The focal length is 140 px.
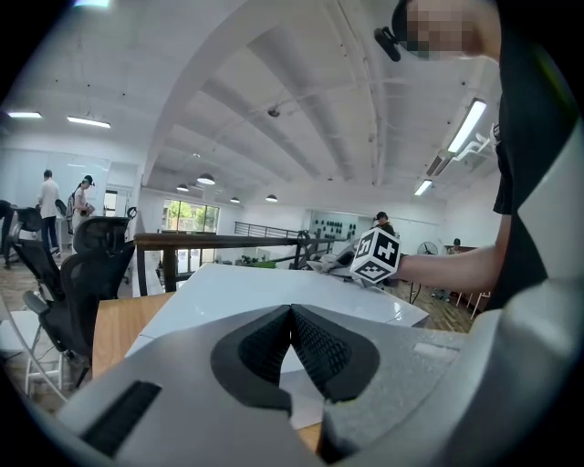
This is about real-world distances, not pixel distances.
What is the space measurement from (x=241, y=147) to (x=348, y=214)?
482.3 centimetres

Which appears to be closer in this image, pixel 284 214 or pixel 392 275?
pixel 392 275

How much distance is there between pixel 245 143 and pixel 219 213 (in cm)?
393.6

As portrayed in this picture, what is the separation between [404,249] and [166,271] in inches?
232.51

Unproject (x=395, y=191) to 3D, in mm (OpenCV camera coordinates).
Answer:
(3913, -1616, 4372)

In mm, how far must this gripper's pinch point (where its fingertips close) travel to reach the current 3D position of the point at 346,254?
290

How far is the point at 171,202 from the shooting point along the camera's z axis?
15.958 ft

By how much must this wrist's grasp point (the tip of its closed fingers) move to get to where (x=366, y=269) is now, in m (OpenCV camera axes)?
(0.132, 0.011, 0.127)

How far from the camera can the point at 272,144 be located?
12.732 ft

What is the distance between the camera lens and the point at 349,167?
14.708ft

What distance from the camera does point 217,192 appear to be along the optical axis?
6098 millimetres

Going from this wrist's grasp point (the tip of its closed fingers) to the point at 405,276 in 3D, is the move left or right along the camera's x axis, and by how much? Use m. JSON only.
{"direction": "right", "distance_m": 0.231}

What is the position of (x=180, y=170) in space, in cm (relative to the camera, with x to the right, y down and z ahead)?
(-454.4, -266.0, 447.5)

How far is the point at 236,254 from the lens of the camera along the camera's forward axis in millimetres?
8137

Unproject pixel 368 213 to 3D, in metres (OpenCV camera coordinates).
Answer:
(2.967, -0.813, 4.927)

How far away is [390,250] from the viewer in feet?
0.723

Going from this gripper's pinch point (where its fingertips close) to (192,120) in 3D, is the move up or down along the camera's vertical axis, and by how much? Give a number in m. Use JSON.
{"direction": "up", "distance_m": 3.107}

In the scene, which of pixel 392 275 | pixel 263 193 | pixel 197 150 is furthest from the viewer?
pixel 263 193

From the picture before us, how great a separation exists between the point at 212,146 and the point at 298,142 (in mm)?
2803

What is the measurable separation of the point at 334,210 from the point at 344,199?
611 millimetres

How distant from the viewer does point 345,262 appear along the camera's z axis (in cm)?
36.7

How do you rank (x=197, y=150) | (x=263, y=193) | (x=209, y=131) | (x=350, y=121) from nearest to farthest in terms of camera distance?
1. (x=350, y=121)
2. (x=209, y=131)
3. (x=197, y=150)
4. (x=263, y=193)

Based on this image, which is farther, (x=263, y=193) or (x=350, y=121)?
(x=263, y=193)

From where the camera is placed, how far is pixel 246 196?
7.134 meters

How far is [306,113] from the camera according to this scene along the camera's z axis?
227.9 cm

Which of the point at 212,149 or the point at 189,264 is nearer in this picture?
the point at 212,149

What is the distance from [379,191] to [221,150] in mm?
5955
